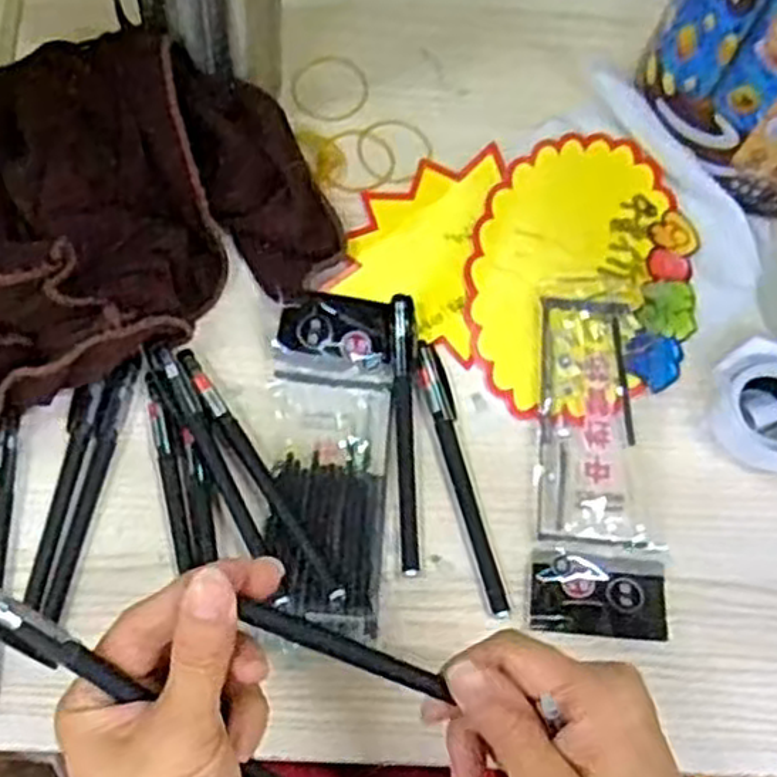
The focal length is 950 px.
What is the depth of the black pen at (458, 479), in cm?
46.4
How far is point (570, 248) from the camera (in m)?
0.493
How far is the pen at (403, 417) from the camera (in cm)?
46.8
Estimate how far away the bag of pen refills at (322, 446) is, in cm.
46.1
